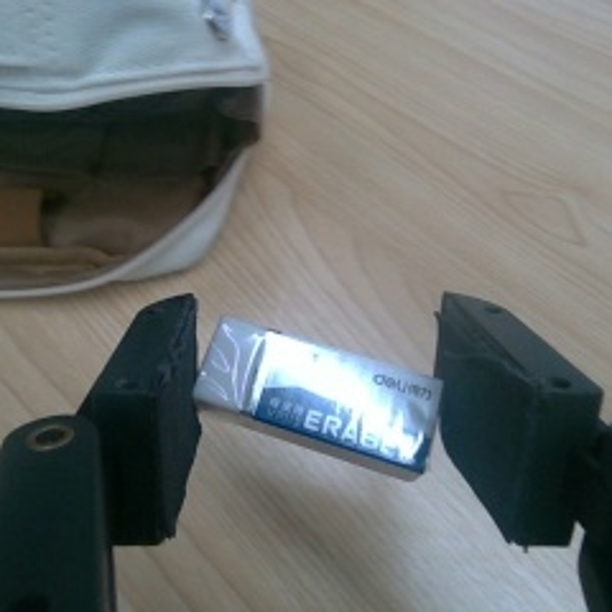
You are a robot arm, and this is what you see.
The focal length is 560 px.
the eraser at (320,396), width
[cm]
1.6 centimetres

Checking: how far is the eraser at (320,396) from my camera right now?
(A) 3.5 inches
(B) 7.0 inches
(A) 3.5 inches

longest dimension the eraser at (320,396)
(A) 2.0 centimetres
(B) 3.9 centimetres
(B) 3.9 centimetres

